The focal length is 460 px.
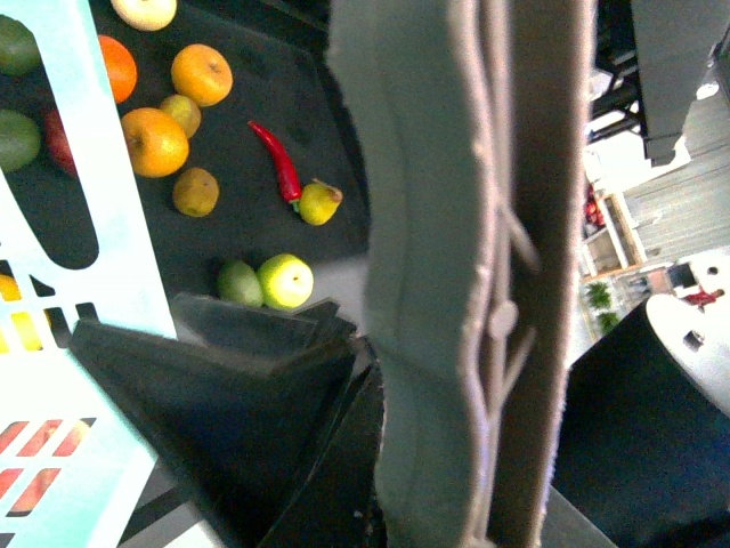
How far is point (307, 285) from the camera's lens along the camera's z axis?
631 mm

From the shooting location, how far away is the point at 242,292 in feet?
1.868

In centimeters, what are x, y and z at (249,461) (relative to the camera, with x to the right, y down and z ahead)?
(-2.6, 4.1, 10.2)

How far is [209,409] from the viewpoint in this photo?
0.345ft

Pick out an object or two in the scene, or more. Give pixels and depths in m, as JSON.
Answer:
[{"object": "small yellow pear-shaped fruit", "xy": [322, 202], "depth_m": 0.729}, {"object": "red chilli", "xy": [278, 161], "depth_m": 0.738}, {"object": "round green apple", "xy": [285, 281], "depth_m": 0.606}]

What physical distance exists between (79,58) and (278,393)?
17.0 centimetres

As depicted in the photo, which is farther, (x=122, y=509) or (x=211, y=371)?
(x=122, y=509)

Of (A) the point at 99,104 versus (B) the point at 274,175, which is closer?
(A) the point at 99,104

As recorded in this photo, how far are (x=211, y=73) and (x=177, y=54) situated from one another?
7.6 centimetres

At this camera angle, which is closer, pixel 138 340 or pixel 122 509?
pixel 138 340

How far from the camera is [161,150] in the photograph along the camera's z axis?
0.521 m

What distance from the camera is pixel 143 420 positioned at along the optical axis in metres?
0.110

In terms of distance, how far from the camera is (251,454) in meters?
0.102

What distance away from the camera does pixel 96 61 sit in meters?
0.185

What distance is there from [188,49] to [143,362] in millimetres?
627

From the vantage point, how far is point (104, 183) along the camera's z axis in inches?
7.77

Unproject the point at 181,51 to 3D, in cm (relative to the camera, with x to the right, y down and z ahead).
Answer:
(-24.8, -30.8, 61.3)

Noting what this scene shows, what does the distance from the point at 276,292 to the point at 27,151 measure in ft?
0.996
